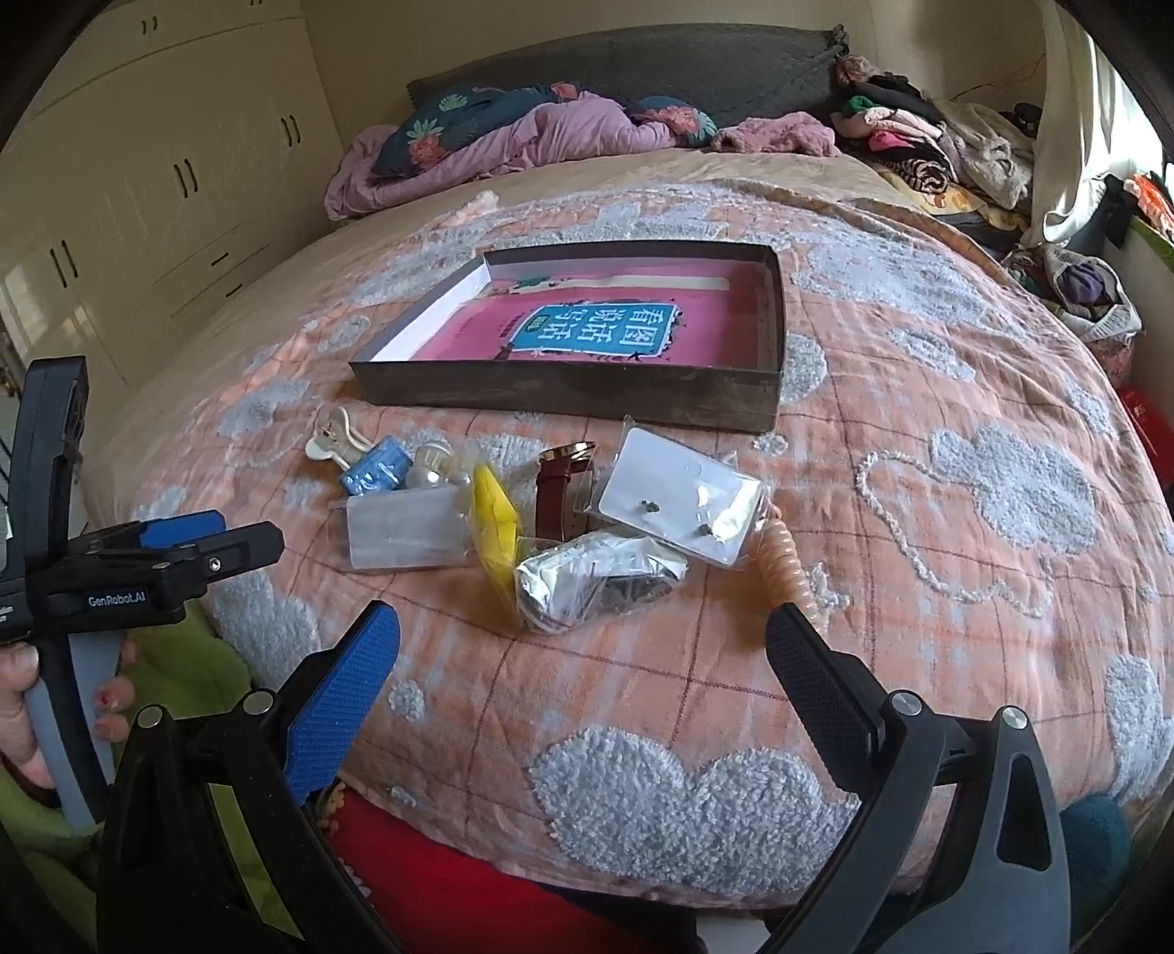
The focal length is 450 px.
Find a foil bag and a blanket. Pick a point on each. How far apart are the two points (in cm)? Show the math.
Foil bag: pixel (599, 577), depth ≈ 17.2 cm
Blanket: pixel (954, 412), depth ≈ 21.8 cm
Offset across the image ≈ 25.1 cm
Depth offset = 21.8 − 17.2 = 4.6 cm
Straight-line distance = √(offset across the image² + depth offset²) = √(25.1² + 4.6²) = 25.5 cm
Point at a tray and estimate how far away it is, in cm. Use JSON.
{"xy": [573, 390], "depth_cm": 26.0}
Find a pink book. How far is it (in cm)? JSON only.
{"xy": [588, 323], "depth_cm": 34.3}
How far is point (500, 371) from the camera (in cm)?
26.5
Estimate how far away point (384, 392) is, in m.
0.313
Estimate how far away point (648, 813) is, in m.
0.141
